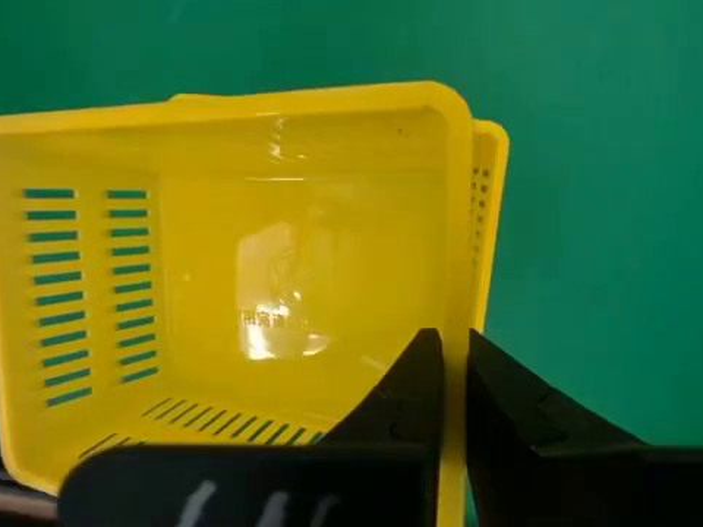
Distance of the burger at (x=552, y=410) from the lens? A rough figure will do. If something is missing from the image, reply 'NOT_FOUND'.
NOT_FOUND
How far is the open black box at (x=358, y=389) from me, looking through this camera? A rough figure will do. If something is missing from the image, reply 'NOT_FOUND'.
NOT_FOUND
